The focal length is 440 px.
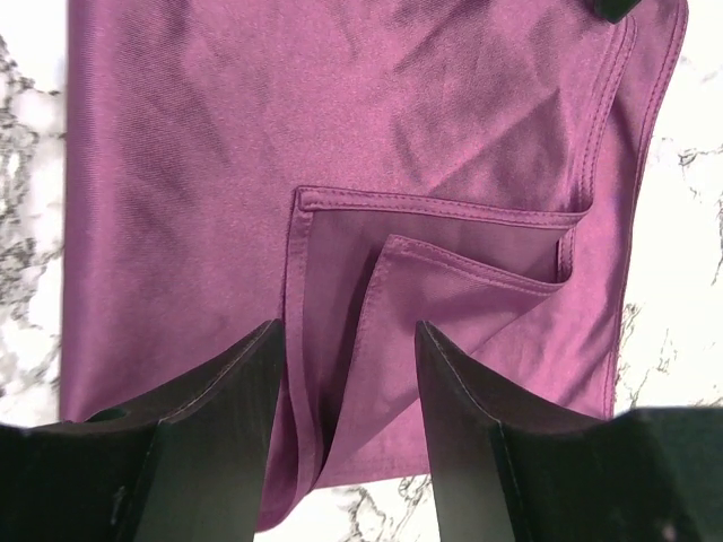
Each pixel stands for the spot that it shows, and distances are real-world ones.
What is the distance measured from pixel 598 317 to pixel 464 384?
0.177 m

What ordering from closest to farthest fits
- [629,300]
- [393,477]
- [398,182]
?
[398,182]
[393,477]
[629,300]

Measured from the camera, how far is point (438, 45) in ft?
0.611

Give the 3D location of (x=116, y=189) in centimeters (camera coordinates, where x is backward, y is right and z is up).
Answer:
(-15.9, -9.0, 3.2)

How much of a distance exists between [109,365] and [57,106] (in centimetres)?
9.4

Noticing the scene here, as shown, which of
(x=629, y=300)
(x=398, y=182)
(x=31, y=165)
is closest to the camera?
(x=31, y=165)

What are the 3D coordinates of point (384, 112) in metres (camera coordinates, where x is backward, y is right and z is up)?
(-0.184, 0.008, 0.068)

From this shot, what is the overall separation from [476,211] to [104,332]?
161 mm

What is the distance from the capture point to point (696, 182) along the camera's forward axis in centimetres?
24.7

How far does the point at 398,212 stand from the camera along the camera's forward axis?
7.56 inches

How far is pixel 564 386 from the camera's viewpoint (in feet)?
0.771

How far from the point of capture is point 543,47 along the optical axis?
0.660ft

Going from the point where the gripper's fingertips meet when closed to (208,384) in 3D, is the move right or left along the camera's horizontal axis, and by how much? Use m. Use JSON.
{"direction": "left", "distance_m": 0.026}

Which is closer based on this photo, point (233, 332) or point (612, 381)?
point (233, 332)

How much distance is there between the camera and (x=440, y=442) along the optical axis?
0.101 metres

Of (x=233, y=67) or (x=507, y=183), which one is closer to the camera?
(x=233, y=67)

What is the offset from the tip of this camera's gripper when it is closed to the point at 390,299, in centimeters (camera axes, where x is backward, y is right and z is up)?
(-4.0, 1.7, 0.9)

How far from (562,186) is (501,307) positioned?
6.7 cm

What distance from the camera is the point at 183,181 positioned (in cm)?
16.5

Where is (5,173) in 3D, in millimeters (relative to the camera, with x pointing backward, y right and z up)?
(-148, -122, 35)

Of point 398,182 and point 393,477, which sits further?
point 393,477

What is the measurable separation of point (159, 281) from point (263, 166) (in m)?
0.060

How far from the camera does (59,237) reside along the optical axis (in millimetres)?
156

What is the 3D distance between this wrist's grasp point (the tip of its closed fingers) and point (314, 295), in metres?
0.042

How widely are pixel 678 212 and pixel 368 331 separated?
19.3 cm

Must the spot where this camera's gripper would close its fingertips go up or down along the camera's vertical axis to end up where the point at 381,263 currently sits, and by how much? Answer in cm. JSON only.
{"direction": "up", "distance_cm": 2.4}

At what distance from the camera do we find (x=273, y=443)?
7.16 inches
